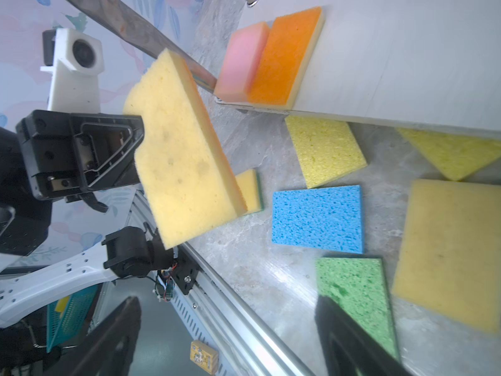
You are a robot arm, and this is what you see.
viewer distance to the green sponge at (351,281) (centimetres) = 24.9
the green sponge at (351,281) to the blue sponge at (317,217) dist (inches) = 3.2
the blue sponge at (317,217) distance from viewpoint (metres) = 0.289
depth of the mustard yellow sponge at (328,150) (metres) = 0.294
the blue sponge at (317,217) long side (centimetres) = 11.9
